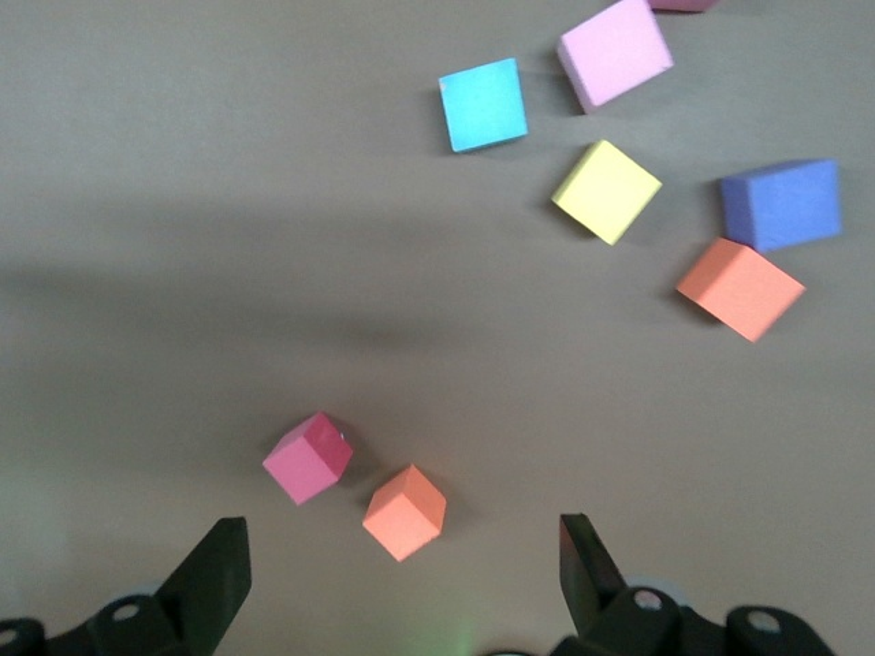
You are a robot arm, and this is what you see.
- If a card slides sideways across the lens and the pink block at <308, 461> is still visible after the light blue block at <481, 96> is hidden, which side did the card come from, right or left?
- right
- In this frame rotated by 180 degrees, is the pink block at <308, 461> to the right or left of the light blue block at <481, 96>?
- right
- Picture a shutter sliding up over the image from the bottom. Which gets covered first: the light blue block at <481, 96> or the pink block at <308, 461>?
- the pink block
